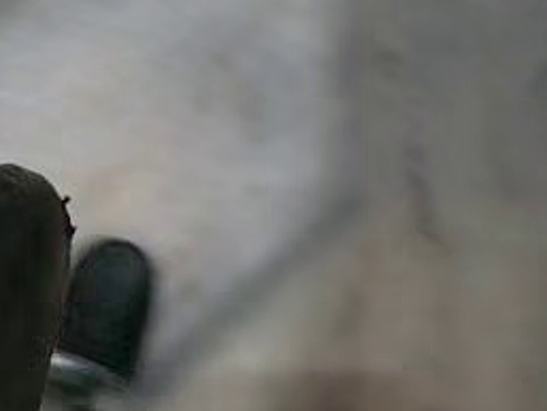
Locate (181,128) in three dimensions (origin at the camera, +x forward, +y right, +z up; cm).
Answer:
(62.3, -6.7, 5.5)

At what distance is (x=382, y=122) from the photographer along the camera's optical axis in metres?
0.634

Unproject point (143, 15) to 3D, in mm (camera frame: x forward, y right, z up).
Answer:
(623, -95, 138)

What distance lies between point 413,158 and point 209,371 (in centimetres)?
21.6

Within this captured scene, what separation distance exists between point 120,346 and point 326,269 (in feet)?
0.515

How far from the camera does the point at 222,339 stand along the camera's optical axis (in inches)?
24.46

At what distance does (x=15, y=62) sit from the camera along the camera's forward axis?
2.015 feet

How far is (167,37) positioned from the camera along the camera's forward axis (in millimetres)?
624

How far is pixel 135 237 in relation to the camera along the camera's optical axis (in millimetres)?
618

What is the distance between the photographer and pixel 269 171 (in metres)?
0.627

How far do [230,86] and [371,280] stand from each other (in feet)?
0.574

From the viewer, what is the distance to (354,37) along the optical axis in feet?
2.083

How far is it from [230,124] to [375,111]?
107 millimetres

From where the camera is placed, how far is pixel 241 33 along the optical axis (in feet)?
2.062

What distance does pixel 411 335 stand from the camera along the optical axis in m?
0.631

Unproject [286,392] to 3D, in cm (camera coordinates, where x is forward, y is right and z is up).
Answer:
(62.4, 0.9, -13.6)
